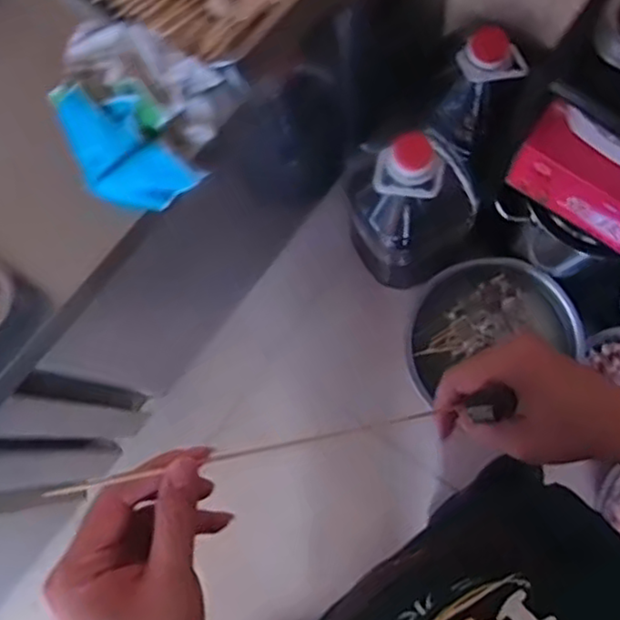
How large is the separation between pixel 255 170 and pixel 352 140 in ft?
0.72

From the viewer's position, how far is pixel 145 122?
78.6 cm

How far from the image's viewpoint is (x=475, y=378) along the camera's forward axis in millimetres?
427

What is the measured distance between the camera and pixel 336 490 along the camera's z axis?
156.6 cm

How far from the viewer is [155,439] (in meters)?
1.46

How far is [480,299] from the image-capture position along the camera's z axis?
150.8cm

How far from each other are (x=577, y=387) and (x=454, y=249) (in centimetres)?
120.1

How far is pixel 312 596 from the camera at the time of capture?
5.000 feet

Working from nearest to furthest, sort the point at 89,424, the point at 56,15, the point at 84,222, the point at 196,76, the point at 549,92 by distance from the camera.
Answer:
the point at 196,76
the point at 549,92
the point at 56,15
the point at 84,222
the point at 89,424

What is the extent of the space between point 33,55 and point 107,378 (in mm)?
643

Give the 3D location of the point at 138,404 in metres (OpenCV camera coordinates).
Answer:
(-0.327, 0.176, 1.397)

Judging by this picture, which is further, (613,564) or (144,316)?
(144,316)

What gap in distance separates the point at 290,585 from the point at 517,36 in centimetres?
125.5

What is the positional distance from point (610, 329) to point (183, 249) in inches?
38.37

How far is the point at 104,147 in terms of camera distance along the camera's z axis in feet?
2.59

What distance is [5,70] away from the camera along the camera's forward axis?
3.480 ft

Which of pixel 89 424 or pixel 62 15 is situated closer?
pixel 62 15

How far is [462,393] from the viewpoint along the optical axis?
43.3 cm

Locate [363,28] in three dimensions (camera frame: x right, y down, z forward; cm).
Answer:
(10.0, -52.1, 117.4)

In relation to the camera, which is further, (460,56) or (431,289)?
(431,289)

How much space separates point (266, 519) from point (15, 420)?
0.57 meters

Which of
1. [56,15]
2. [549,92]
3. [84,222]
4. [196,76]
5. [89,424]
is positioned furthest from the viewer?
[89,424]

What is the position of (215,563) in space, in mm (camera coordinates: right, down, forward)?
(-188, 524, 1519)
